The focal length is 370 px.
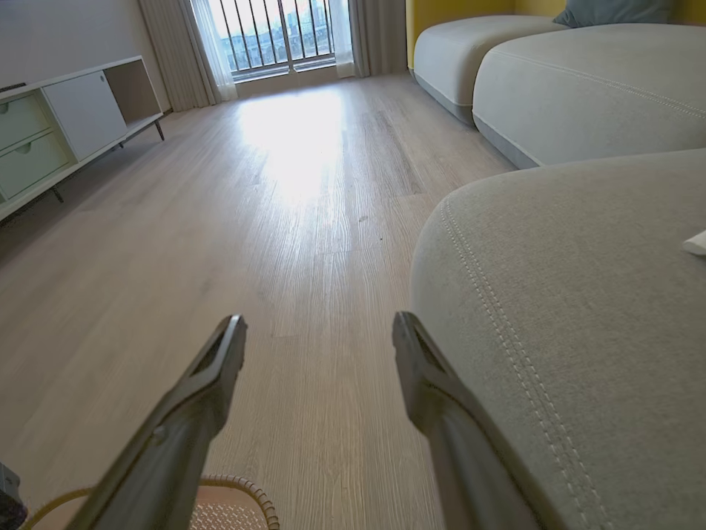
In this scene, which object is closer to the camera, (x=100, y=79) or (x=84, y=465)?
(x=84, y=465)

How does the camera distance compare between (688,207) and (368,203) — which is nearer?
(688,207)

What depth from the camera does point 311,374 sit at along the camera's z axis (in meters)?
0.66

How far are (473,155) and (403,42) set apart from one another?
7.177ft

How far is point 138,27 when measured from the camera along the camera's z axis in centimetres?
269.6

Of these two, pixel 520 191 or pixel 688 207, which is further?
pixel 520 191

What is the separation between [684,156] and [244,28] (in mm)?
3549

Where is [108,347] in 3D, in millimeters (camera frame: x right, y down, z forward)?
(-548, 185, 773)

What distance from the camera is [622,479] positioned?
0.17m

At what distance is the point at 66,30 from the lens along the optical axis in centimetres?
191.2

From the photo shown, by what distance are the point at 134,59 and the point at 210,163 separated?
0.88m

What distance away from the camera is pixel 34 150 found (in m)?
1.29

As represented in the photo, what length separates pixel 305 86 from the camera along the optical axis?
321.5 cm

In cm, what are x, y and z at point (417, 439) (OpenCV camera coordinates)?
(9.2, 25.5, 54.9)

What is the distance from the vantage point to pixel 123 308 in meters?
0.88

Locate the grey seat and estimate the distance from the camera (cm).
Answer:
(619, 355), 21.2 cm

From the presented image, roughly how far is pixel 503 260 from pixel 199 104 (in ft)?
11.53

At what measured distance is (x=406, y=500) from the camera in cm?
48.3
